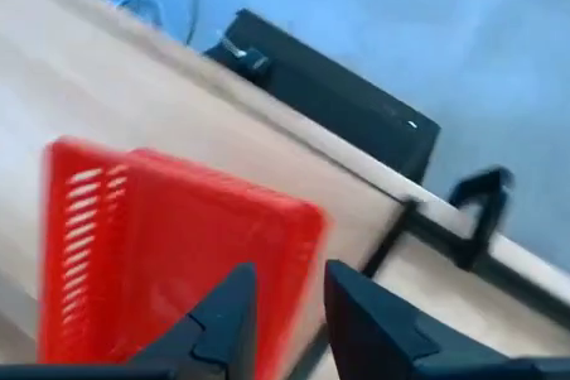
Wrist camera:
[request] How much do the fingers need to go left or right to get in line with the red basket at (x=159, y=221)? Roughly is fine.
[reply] left 7 cm
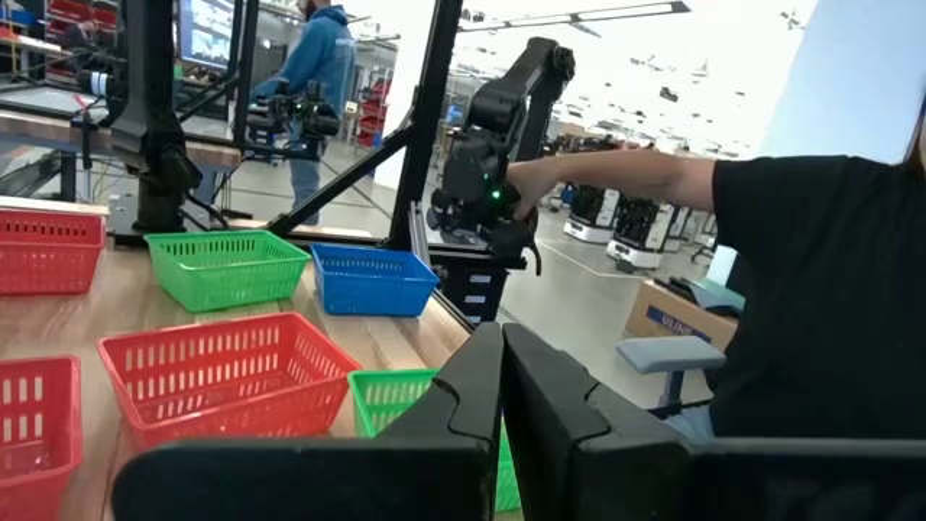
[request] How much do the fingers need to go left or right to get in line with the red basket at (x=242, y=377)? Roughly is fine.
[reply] left 21 cm
